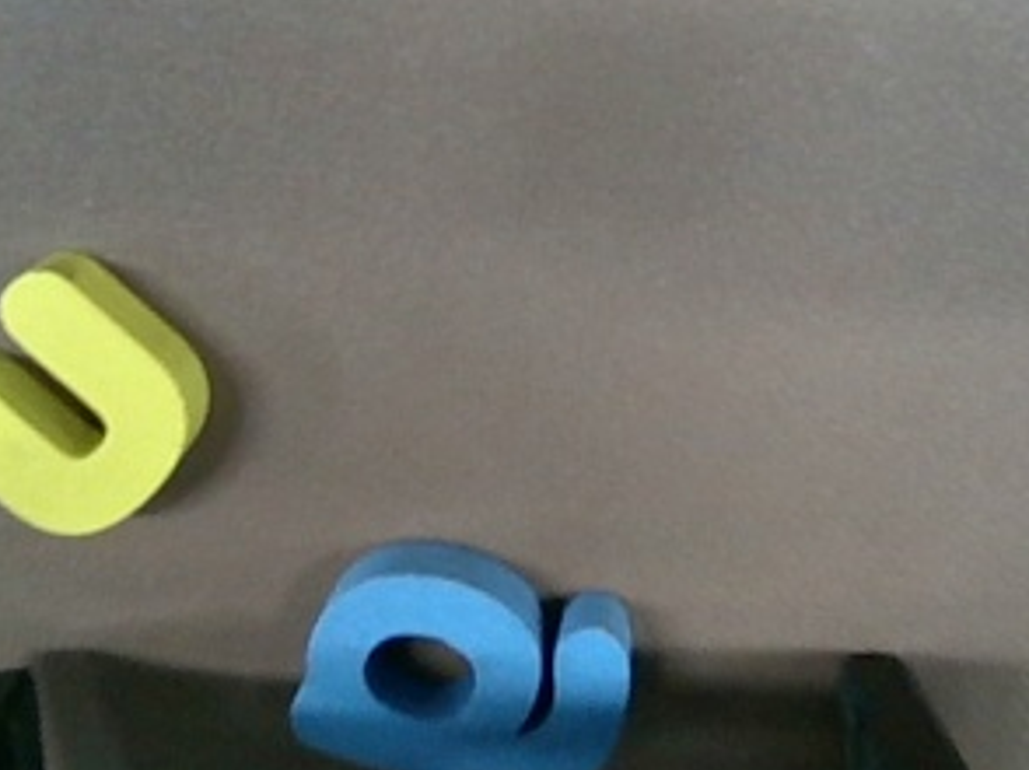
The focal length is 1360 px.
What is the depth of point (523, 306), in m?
0.137
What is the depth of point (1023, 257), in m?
0.133
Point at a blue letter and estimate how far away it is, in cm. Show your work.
Location: (456, 677)
Endpoints: (313, 628), (629, 720)
Apparent size = √((629 − 313)² + (720 − 628)²) = 329 px
True size ≈ 3.4 cm
Depth = focal length × true size / apparent size = 1360 × 3.4 / 329 = 14.1 cm
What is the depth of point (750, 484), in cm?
14.0
